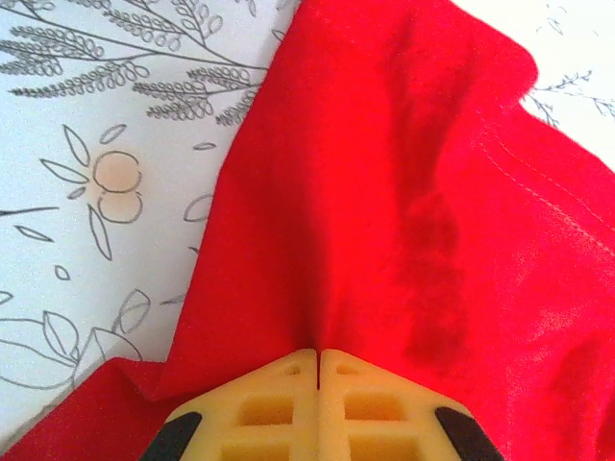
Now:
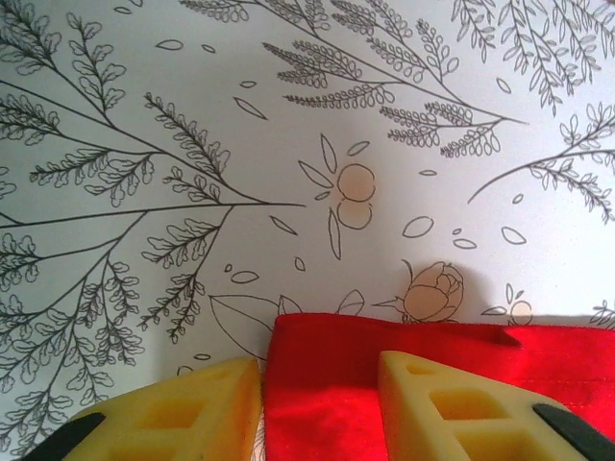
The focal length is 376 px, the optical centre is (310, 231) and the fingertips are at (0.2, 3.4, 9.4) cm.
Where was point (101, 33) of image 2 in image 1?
out of view
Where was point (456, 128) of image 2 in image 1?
[232, 92]
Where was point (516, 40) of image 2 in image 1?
out of view
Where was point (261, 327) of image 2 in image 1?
[25, 352]
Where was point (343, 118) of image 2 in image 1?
[88, 104]
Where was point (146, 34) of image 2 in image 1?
out of view
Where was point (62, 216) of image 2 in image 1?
out of view
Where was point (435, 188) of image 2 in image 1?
[216, 162]
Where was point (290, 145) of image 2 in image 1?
[27, 143]
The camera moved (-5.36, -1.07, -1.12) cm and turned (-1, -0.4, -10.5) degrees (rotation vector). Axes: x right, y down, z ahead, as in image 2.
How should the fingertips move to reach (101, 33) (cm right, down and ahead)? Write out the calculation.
Match in image 1: out of view, so can't triangulate
Estimated depth ≈ 8.6 cm
Right of the camera = (x − centre x) × depth ÷ focal length = (101 − 310) × 8.6 ÷ 376 = -4.8 cm
Down from the camera = (y − centre y) × depth ÷ focal length = (33 − 231) × 8.6 ÷ 376 = -4.5 cm
Offset = (right, down, depth) − fingertips = (-4.8, -4.5, 8.6) − (0.2, 3.4, 9.4) = (-5.0, -7.9, -0.8) cm
Between the fingers? no
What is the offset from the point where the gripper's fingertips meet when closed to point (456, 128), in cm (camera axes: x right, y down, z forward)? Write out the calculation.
Match in image 1: (232, 92)
Lens distortion: small
Without the rotation = (232, 92) rotated by (1, 0.4, 10.5) degrees = (262, 73)
Parallax in x = 262 − 456 = -194 px
Pixels from centre = 262 − 310 = -48 px
Depth = (focal length × move right − pixels from centre × move ahead) ÷ parallax = (376 × (-5.36) − (-48) × (-1.12)) ÷ (-194) = (-2015.36 − 53.76) ÷ (-194) = -2069.12 ÷ (-194) = 10.7 cm
Right of the camera = (x − centre x) × depth ÷ focal length = (456 − 310) × 10.7 ÷ 376 = 4.2 cm
Down from the camera = (y − centre y) × depth ÷ focal length = (128 − 231) × 10.7 ÷ 376 = -2.9 cm
Offset = (right, down, depth) − fingertips = (4.2, -2.9, 10.7) − (0.2, 3.4, 9.4) = (4.0, -6.3, 1.3) cm
Between the fingers? no
